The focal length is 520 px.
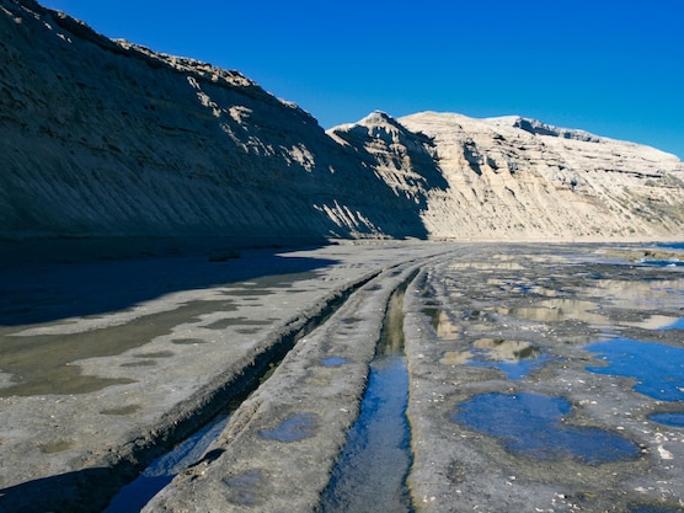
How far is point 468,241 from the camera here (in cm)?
7175

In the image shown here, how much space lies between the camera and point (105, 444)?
14.3ft

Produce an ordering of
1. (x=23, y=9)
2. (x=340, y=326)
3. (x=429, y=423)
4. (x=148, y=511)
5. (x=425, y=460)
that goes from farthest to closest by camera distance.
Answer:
(x=23, y=9)
(x=340, y=326)
(x=429, y=423)
(x=425, y=460)
(x=148, y=511)

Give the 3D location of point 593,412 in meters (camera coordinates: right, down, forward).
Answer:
(2.63, 1.63, 5.49)

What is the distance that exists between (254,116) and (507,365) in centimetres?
4999

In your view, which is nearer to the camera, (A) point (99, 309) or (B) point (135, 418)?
(B) point (135, 418)

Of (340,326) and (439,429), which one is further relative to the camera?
(340,326)

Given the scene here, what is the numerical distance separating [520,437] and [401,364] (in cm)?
306

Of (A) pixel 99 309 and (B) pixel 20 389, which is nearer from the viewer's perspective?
(B) pixel 20 389

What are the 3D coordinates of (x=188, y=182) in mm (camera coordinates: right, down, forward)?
(-11581, -5581, 39275)

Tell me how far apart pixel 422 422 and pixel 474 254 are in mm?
38025

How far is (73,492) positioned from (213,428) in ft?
5.65

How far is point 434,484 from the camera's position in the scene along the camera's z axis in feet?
12.8

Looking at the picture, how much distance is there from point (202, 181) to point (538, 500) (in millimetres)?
40089

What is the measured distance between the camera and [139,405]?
5.37 m

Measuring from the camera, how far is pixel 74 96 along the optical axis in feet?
106

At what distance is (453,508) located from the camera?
11.6 ft

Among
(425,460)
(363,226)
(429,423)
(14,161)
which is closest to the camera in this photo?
(425,460)

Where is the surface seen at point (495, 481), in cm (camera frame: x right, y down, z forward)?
(114, 168, 391)

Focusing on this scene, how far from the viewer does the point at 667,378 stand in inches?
275

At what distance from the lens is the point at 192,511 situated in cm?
344

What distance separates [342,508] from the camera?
3.62 meters

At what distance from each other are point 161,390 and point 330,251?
32377mm
